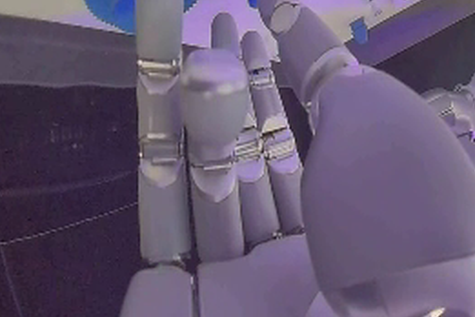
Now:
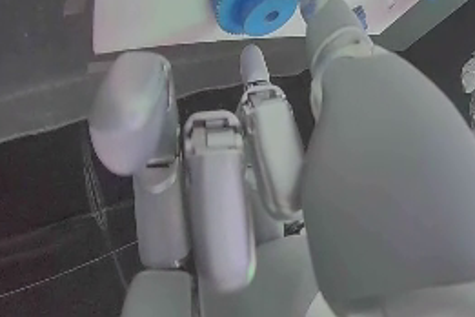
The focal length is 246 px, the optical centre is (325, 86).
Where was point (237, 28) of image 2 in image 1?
[107, 18]
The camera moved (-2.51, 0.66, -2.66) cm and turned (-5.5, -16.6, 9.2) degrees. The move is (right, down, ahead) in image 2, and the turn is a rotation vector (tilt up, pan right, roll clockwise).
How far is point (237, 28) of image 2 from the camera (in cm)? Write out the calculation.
In image 1: (107, 18)
Lens distortion: too large to triangulate
Depth ≈ 13.7 cm
